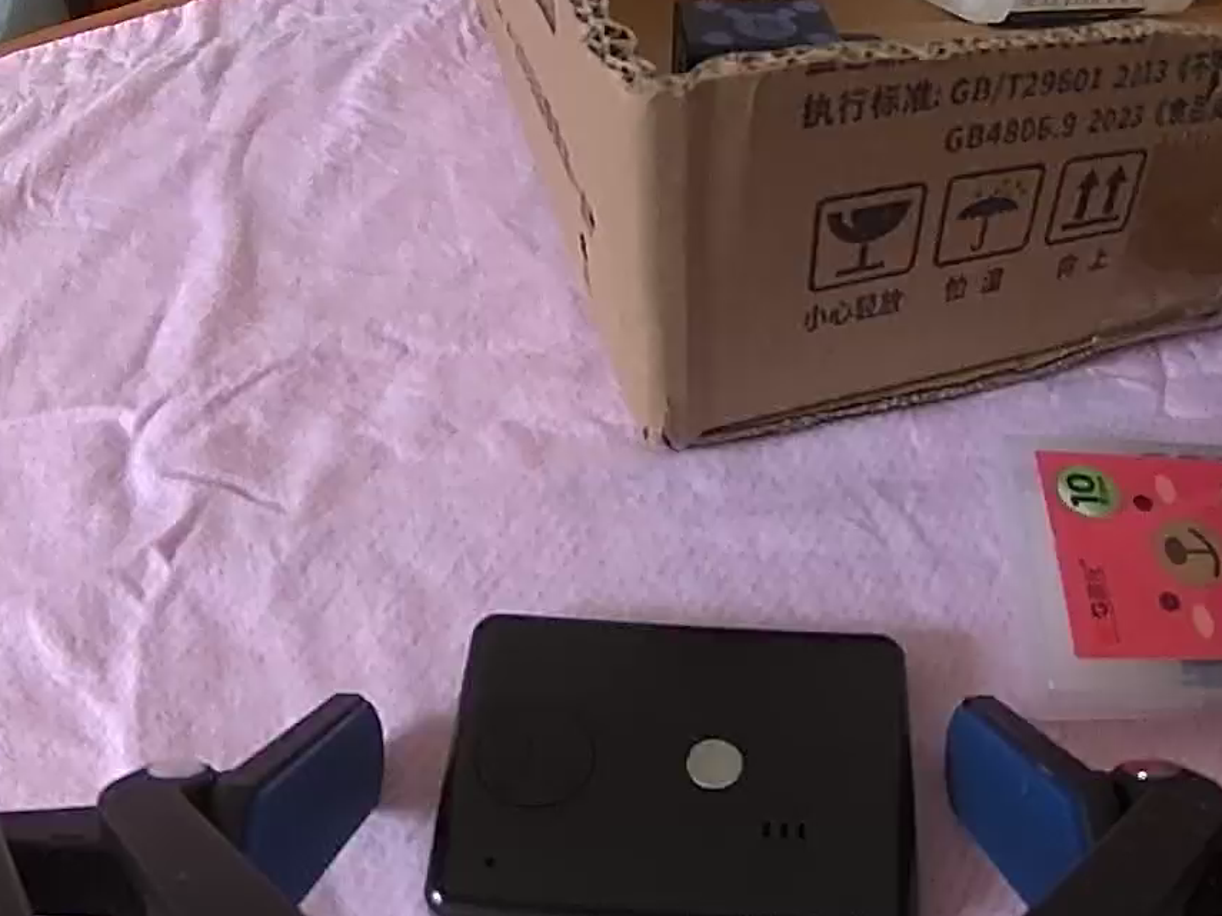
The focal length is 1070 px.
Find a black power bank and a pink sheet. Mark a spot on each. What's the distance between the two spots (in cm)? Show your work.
Black power bank: at (651, 786), depth ≈ 14.3 cm
Pink sheet: at (222, 393), depth ≈ 20.7 cm
Difference in the image plane ≈ 10.7 cm
Depth difference = 20.7 - 14.3 = 6.4 cm
Total distance = √(difference in the image plane² + depth difference²) = √(10.7² + 6.4²) = 12.5 cm
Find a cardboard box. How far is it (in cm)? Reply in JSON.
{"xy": [936, 206], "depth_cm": 17.0}
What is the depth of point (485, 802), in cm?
14.2
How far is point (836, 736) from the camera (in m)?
0.148
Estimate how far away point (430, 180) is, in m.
0.260
